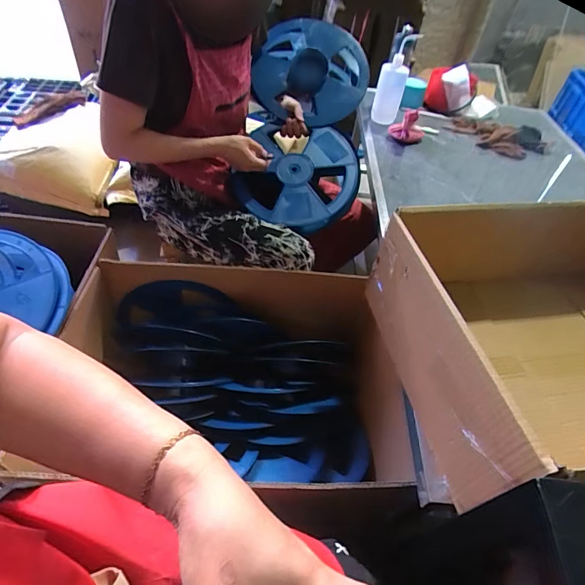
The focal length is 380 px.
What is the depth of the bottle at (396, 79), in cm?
136.0
